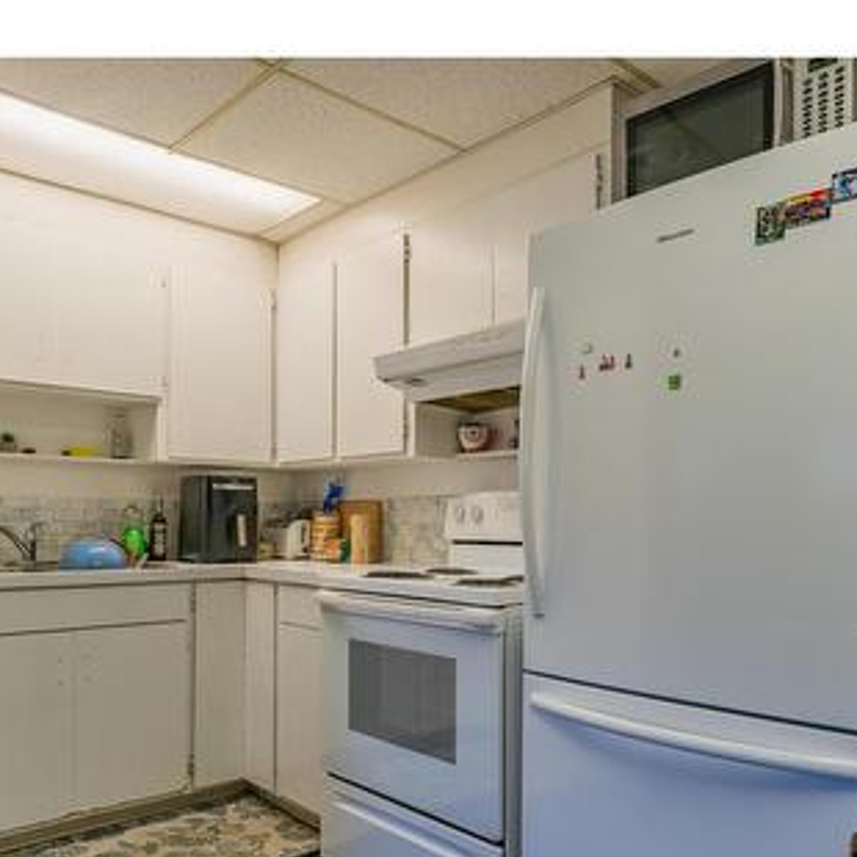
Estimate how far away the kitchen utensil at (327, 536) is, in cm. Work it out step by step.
Edge pixels: (326, 512), (325, 561)
Real size ≈ 21.0 cm
Size in the image = sqrt((326 - 325)^2 + (561 - 512)^2) = 49 px
Focal length ≈ 830 px
Depth = focal length * real size / size in the image = 830 * 21.0 / 49 = 355.7 cm
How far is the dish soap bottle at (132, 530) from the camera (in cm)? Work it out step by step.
Edge pixels: (130, 503), (135, 565)
Real size ≈ 25.6 cm
Size in the image = sqrt((135 - 130)^2 + (565 - 503)^2) = 62 px
Depth = focal length * real size / size in the image = 830 * 25.6 / 62 = 342.7 cm
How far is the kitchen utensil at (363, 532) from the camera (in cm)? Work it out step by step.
Edge pixels: (360, 499), (360, 565)
Real size ≈ 27.1 cm
Size in the image = 565 - 499 = 66 px
Depth = focal length * real size / size in the image = 830 * 27.1 / 66 = 340.8 cm
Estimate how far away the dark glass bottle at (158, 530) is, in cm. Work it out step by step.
Edge pixels: (158, 499), (158, 561)
Real size ≈ 26.0 cm
Size in the image = 561 - 499 = 62 px
Depth = focal length * real size / size in the image = 830 * 26.0 / 62 = 348.1 cm
